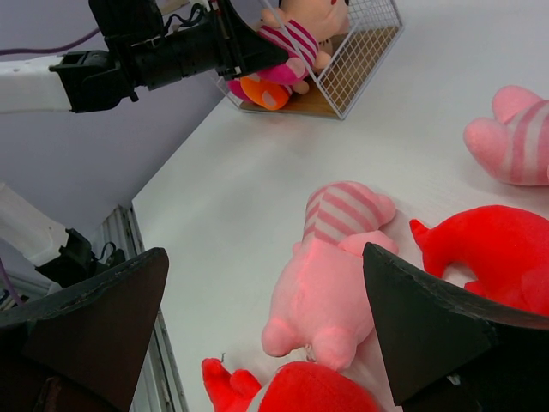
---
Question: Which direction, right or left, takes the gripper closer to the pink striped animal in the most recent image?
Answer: right

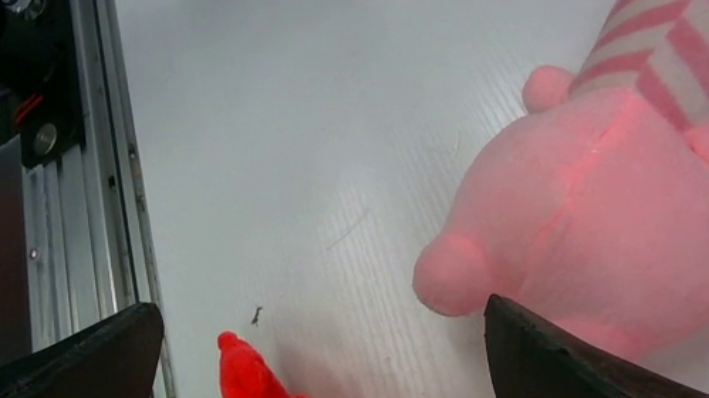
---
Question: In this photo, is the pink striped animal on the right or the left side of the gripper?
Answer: right

